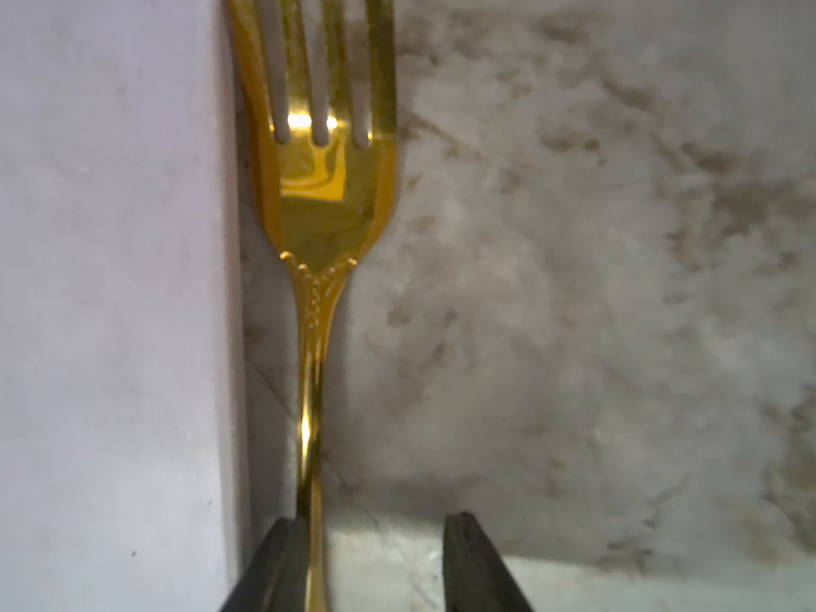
the gold fork at (323,186) distance (gripper tips) (centimeters)	6.6
